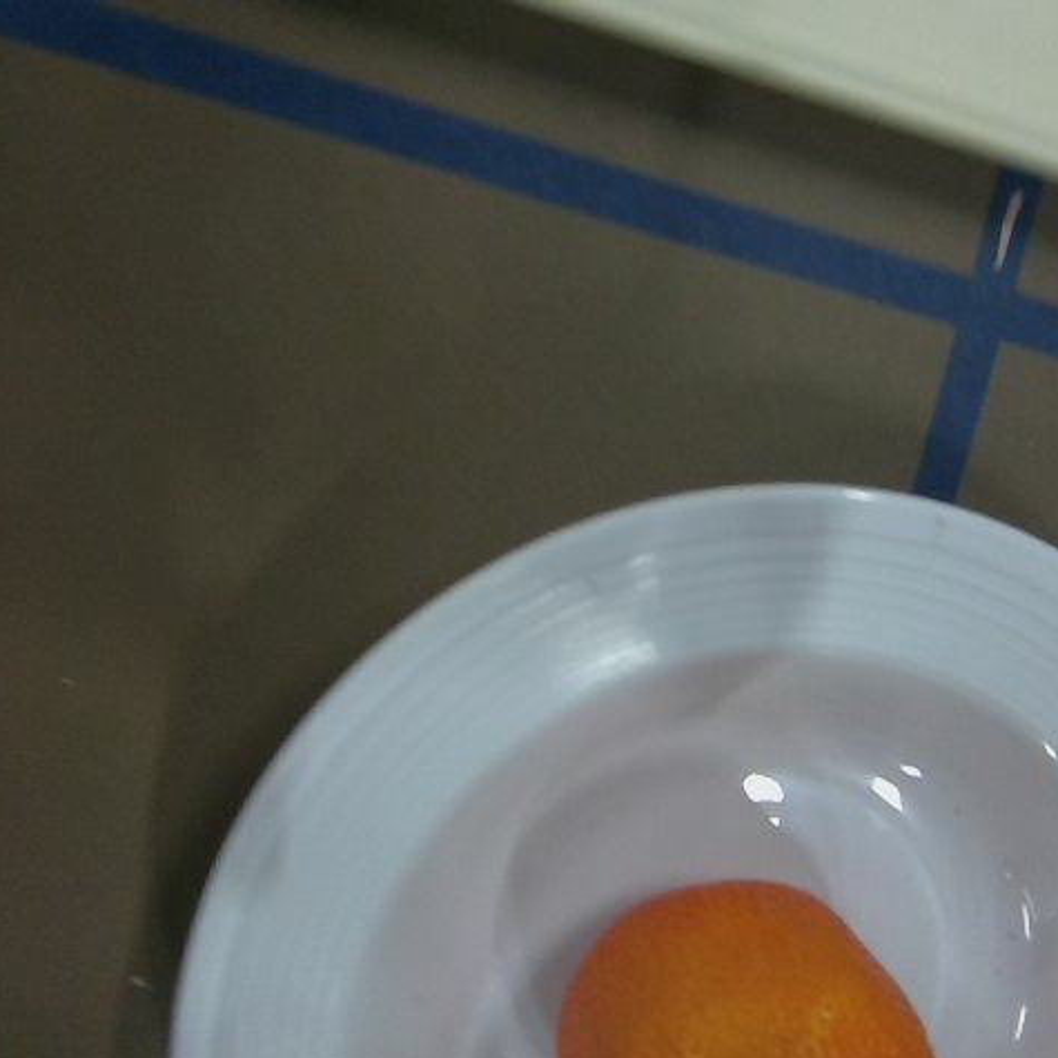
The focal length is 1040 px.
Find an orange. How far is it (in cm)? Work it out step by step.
Location: (738, 974)
Opposite edges: (575, 974), (887, 974)
Size in pixels = 887 - 575 = 312 px
True size ~ 5.9 cm
Depth = focal length * true size / size in pixels = 1040 * 5.9 / 312 = 19.7 cm
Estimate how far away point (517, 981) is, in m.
0.21
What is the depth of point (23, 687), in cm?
19.6
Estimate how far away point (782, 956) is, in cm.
18.8
